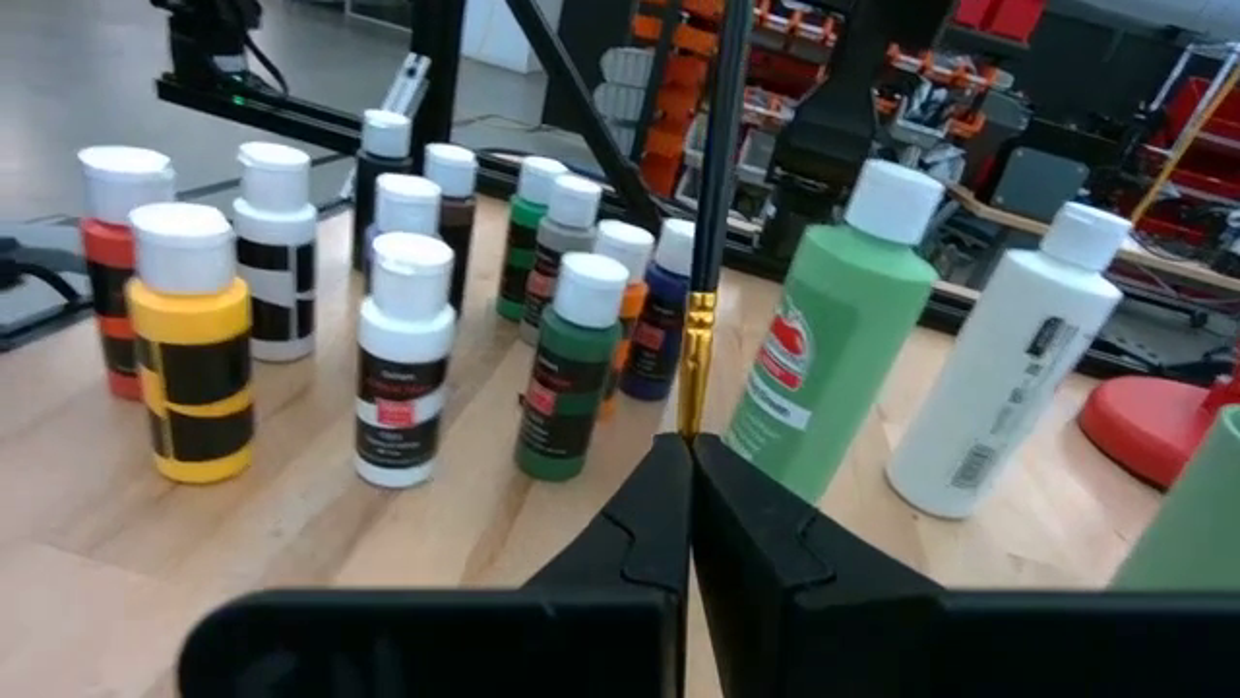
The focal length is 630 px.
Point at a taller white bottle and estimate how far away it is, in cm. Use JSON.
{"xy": [1043, 309], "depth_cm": 27.1}
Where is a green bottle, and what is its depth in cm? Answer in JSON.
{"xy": [859, 284], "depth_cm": 21.4}
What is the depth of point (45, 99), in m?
2.685
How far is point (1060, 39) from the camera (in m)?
3.680
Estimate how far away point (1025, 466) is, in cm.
39.8
